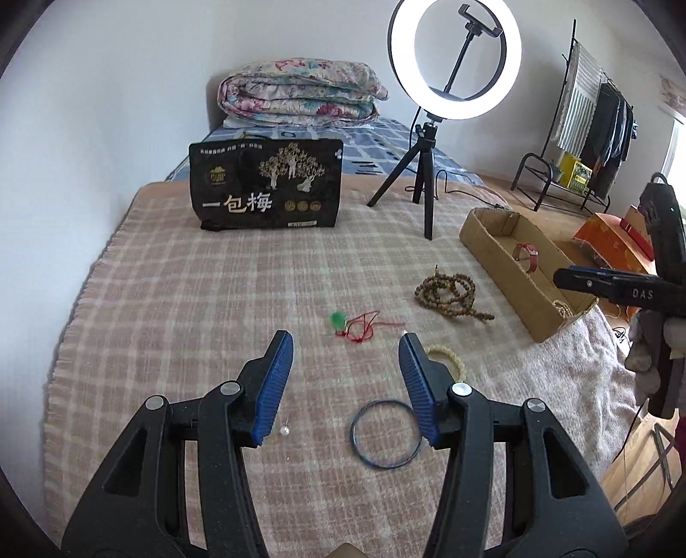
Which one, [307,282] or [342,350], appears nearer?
[342,350]

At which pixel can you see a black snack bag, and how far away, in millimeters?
(266, 189), 380 millimeters

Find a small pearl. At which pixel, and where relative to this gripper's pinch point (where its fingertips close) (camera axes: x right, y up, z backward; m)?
(284,432), offset (-0.052, -0.109, -0.068)

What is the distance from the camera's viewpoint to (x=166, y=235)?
36.9cm

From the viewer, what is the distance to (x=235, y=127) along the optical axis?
950 mm

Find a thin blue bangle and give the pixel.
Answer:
(384,434)

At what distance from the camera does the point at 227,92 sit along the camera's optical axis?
82.1cm

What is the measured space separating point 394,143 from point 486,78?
4.154ft

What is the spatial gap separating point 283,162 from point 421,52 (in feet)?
5.301

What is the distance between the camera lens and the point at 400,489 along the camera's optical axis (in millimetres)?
169

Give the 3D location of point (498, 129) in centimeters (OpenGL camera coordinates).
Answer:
(124.8, 112.7, -163.7)

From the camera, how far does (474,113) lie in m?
0.356

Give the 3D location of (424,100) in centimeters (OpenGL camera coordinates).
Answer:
(12.2, 25.6, -32.6)

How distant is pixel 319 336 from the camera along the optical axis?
28.2cm

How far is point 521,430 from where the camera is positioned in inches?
2.14

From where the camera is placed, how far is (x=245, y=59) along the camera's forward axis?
3.538ft

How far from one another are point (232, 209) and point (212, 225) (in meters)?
0.052

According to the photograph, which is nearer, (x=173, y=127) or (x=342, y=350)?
(x=342, y=350)

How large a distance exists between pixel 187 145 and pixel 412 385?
959 mm

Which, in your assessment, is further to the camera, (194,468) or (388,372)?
(388,372)
